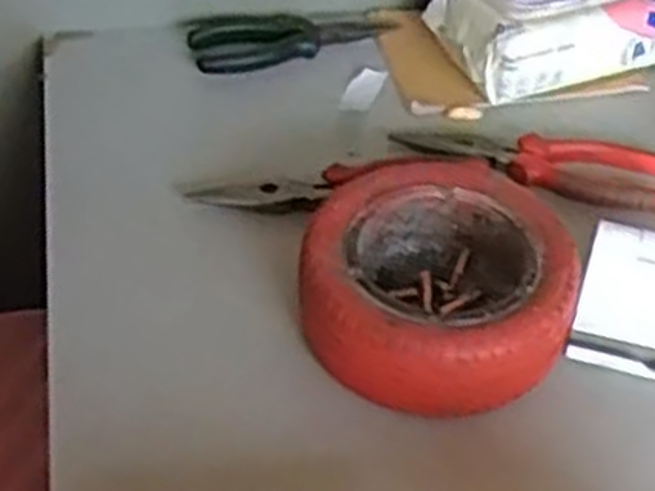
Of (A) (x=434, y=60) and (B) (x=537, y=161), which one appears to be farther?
(A) (x=434, y=60)

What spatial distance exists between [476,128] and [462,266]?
138 millimetres

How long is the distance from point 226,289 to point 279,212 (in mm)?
65

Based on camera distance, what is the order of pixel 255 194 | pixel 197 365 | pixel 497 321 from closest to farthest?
pixel 497 321 → pixel 197 365 → pixel 255 194

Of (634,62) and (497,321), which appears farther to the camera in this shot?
(634,62)

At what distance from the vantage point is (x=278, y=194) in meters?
0.65

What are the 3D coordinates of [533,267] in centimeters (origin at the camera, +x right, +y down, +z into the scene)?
(10.9, 1.2, 56.2)

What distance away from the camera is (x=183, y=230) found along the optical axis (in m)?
0.64

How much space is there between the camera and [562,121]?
724mm

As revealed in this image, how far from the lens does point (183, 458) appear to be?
1.800 ft

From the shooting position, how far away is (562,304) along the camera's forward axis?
54.6 cm

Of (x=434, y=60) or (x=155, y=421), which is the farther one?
(x=434, y=60)

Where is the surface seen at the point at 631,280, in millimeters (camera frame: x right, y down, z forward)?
(166, 19, 574)

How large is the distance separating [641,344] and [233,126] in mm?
285

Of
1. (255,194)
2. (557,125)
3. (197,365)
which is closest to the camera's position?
(197,365)

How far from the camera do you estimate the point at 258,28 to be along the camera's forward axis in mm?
755

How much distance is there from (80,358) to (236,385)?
8.2 centimetres

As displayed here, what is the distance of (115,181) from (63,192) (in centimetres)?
3.0

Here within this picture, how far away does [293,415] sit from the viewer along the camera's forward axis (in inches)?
22.52

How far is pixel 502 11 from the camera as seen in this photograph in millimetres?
703

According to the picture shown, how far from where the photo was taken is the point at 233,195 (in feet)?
2.13

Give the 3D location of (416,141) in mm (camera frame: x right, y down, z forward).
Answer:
(58, -67, 700)
